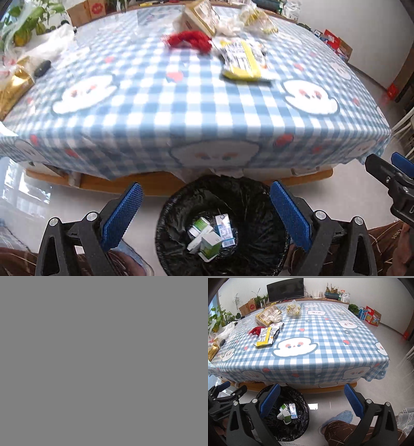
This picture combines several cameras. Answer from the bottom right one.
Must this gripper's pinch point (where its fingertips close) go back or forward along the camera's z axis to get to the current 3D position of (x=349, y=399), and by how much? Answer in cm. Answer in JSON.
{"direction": "back", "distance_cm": 4.2}

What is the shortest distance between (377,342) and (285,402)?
25.03 inches

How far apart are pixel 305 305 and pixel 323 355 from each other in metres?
0.483

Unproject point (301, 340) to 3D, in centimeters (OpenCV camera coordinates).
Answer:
(-3.5, -6.6, 23.0)

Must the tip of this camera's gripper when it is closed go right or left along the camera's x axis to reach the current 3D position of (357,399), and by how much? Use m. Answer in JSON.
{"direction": "right", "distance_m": 0.047}

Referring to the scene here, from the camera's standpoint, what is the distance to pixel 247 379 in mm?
245

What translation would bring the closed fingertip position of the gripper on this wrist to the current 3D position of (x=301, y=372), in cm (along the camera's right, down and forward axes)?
(-3.0, -1.2, 6.6)

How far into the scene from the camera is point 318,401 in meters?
0.549

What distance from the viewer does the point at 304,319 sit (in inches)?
12.43

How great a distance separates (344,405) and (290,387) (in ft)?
1.444

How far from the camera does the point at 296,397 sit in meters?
0.339

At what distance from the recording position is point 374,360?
193mm

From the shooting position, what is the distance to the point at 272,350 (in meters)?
0.207

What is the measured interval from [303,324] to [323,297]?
1.547 meters

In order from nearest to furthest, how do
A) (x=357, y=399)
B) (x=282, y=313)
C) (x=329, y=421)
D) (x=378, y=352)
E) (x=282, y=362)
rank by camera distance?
(x=357, y=399)
(x=282, y=362)
(x=378, y=352)
(x=282, y=313)
(x=329, y=421)

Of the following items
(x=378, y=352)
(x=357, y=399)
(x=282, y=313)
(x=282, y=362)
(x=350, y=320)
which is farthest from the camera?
(x=282, y=313)

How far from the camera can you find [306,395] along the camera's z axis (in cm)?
57.3

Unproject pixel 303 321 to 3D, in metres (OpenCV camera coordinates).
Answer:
(-0.041, -0.171, 0.303)

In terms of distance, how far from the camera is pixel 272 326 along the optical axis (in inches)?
11.43

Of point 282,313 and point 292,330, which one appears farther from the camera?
point 282,313

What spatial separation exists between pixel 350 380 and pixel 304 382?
17.2 cm

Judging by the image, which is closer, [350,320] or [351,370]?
[351,370]

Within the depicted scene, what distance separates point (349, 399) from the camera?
0.290 feet

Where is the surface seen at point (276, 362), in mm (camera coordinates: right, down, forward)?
(-90, 1, 182)

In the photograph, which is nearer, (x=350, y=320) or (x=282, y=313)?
(x=350, y=320)

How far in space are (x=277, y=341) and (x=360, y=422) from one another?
0.867 ft

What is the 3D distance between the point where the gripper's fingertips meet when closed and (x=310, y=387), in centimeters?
30.0
